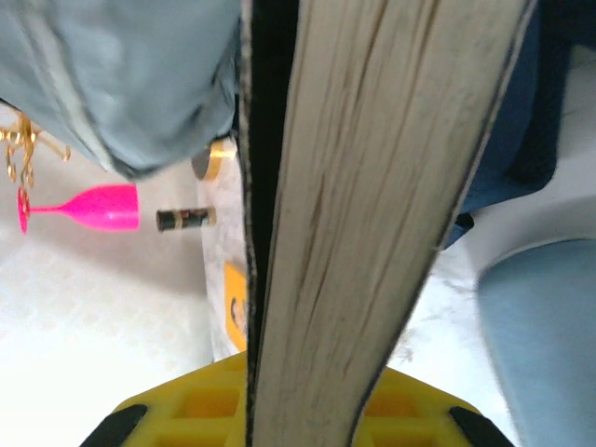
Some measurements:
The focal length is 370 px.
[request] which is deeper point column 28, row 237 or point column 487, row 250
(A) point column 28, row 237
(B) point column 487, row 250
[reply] (A)
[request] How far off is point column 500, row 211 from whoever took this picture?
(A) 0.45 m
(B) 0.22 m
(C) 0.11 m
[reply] (B)
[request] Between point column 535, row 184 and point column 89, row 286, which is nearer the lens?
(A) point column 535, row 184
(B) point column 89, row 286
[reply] (A)
